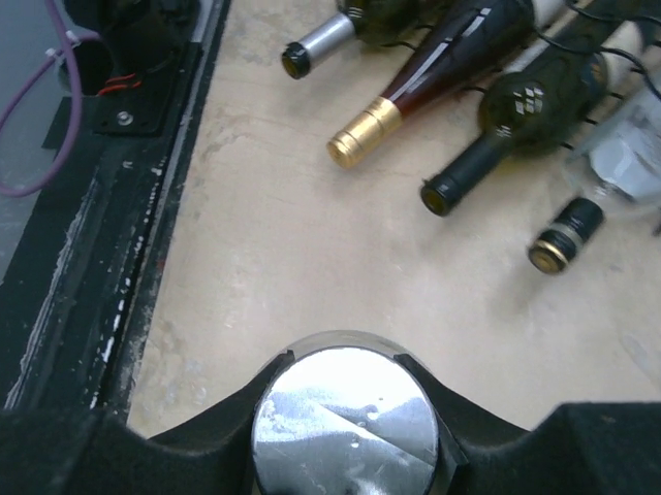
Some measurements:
Give the true size of the black cap at x=573, y=227 along its longest axis.
Answer:
58 mm
What does the black cap at x=573, y=227 measure across?
Answer:
24 mm
